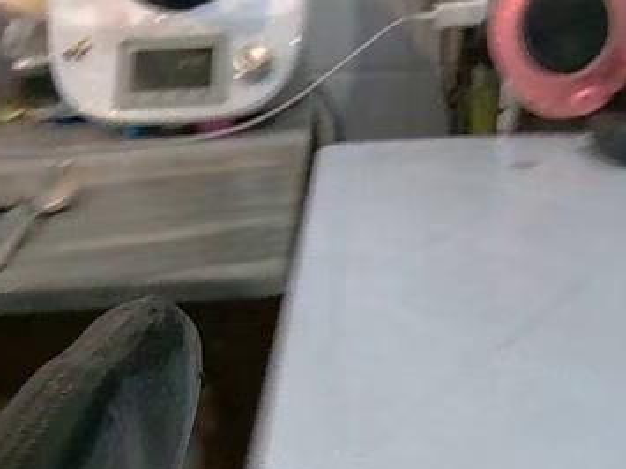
Operator: depth from camera for the spot at pixel (427, 381)
Robot: 271 millimeters.
Operator: Which of these two is further from the camera: the spot at pixel (171, 290), the spot at pixel (217, 20)?
Robot: The spot at pixel (217, 20).
Operator: is the spot at pixel (170, 279) nearer to camera compared to the spot at pixel (48, 230)
Answer yes or no.
Robot: Yes.
Operator: Tell me how far into the scene the spot at pixel (177, 87) sits, measured from the camera.
Robot: 813 millimeters.
Operator: In three-dimensional space, how far apart are the spot at pixel (427, 381) and the spot at pixel (170, 279)?
Robot: 214 millimeters.
Operator: what is distance of the spot at pixel (27, 120) to the camera
Robot: 863 millimeters.
Operator: How much is the distance from the spot at pixel (48, 230) to the spot at pixel (27, 120)?
Robot: 408 millimeters.
